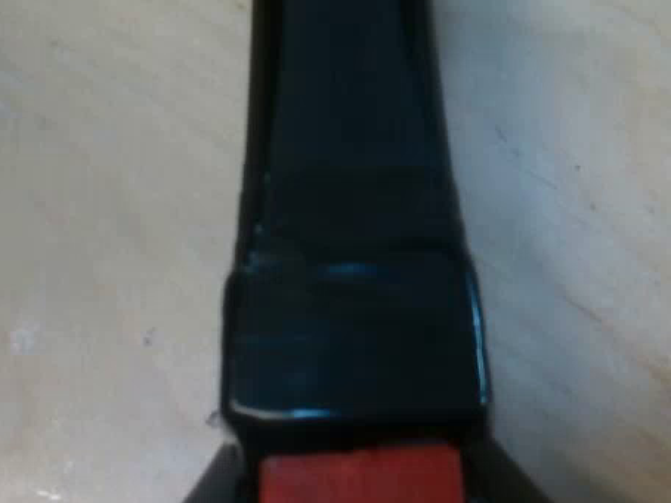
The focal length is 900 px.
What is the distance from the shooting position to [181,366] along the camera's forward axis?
13.8cm

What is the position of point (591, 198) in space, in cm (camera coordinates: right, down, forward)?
(4.1, -0.8, 14.5)

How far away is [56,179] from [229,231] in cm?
3.0

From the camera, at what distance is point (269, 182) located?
3.67 inches

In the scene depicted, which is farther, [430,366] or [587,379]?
[587,379]

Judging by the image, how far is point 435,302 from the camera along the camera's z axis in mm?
88

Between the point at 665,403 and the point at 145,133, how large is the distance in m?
0.09

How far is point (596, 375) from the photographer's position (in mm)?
136

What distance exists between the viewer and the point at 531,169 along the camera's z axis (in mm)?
147

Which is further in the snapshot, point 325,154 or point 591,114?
point 591,114

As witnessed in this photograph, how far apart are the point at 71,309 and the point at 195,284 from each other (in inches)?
0.77

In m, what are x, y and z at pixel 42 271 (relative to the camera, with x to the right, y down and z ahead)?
(-0.046, 0.003, 0.144)

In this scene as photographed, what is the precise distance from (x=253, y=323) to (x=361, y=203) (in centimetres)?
1.6

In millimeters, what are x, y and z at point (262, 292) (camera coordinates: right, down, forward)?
(-7, 4, 88)

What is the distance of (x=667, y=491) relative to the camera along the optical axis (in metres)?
0.13

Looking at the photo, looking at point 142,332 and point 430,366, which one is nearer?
point 430,366

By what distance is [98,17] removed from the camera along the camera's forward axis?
0.16 m

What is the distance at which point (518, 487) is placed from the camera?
0.283 feet

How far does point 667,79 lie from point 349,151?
81mm

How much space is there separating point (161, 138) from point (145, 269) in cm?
2.3

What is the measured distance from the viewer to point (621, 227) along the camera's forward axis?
0.470 feet
